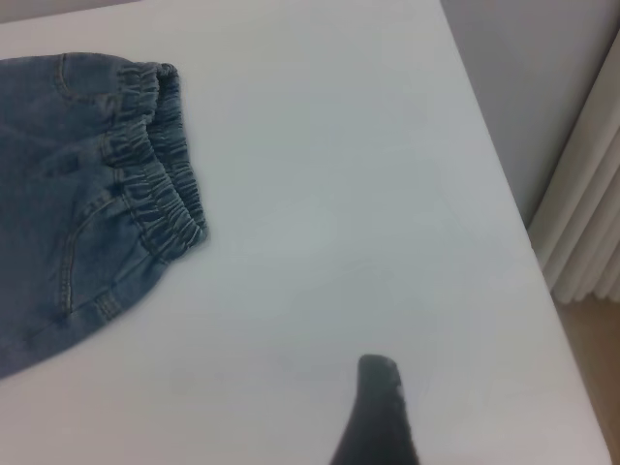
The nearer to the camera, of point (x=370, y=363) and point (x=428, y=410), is point (x=428, y=410).
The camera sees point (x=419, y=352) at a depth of 42.4 cm.
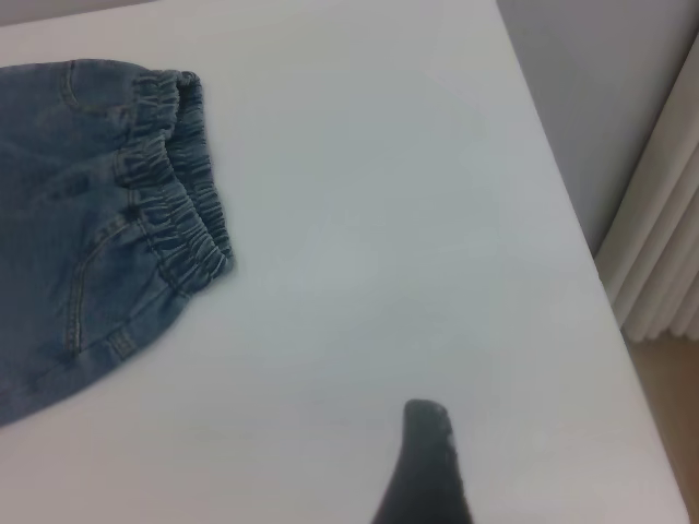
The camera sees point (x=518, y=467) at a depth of 39.8 cm.
